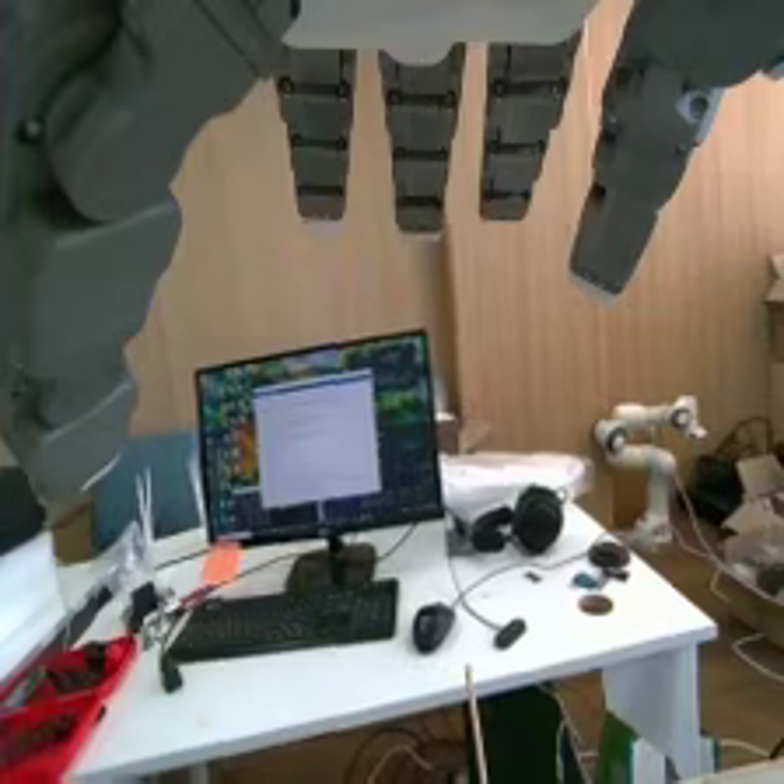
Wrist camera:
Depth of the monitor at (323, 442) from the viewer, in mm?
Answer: 1083mm
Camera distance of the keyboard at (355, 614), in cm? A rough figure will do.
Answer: 93cm
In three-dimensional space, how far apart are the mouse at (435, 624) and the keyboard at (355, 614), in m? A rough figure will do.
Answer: 0.18m
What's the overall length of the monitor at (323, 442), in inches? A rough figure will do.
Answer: 22in
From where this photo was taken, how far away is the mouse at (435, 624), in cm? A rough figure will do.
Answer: 83cm
